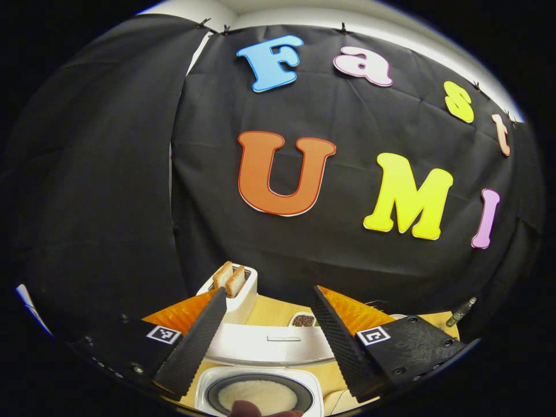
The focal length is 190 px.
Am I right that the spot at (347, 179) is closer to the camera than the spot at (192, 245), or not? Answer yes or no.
Yes

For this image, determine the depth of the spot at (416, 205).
50.7 cm

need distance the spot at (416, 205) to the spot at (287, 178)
46.4 cm

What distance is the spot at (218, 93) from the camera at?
52.3 cm

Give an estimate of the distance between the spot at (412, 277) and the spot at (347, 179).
52.0 cm

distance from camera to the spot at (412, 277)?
54.1 cm

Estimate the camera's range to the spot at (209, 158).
58.6 cm

